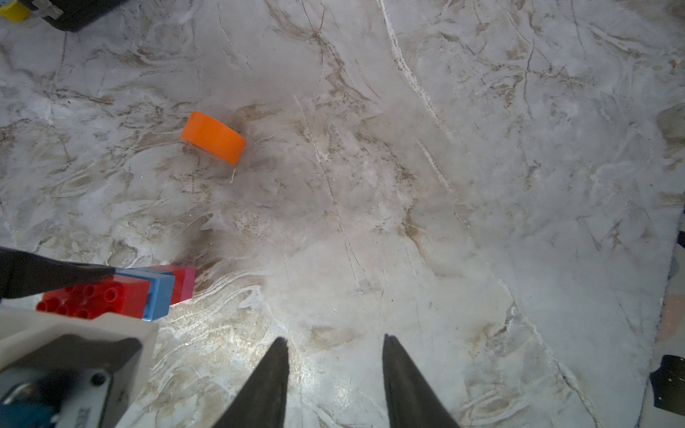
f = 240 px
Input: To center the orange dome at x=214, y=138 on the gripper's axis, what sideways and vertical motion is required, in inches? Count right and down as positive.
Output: -5.2, -1.5
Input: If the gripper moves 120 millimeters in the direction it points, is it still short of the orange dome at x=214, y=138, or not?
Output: Yes
